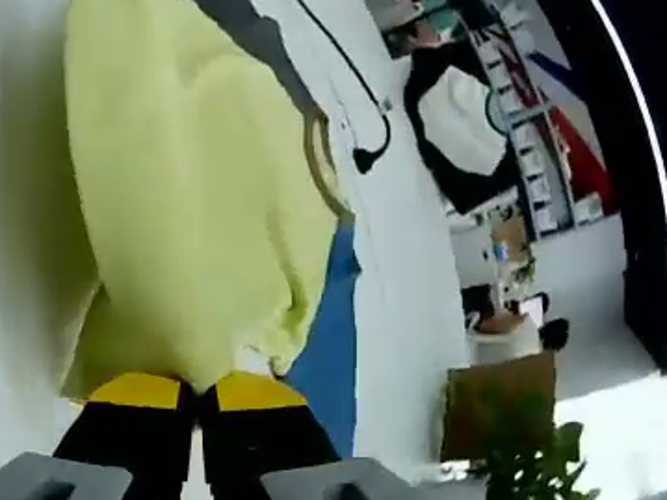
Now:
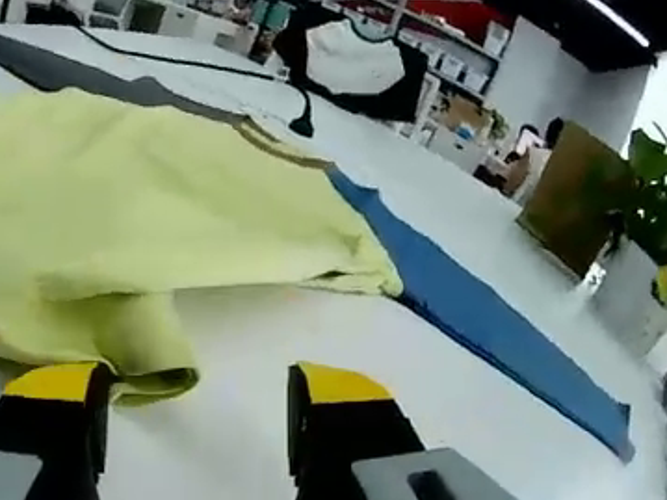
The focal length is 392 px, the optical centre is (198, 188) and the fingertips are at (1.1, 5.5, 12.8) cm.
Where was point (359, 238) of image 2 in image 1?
[306, 305]
